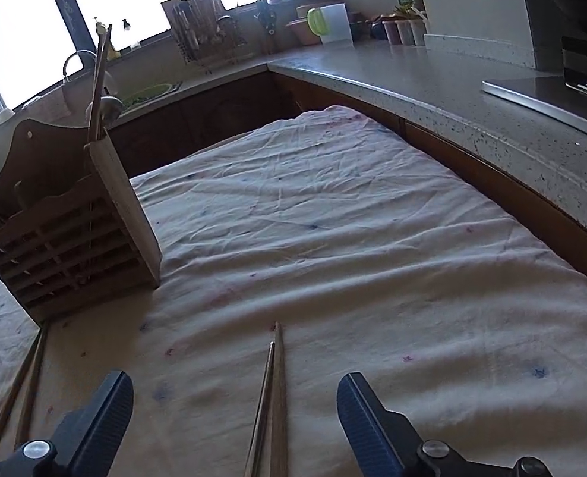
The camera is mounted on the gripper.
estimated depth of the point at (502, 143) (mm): 275
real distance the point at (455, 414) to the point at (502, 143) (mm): 233
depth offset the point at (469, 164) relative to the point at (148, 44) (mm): -1181
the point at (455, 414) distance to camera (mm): 150
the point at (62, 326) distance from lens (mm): 286
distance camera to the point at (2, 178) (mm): 269
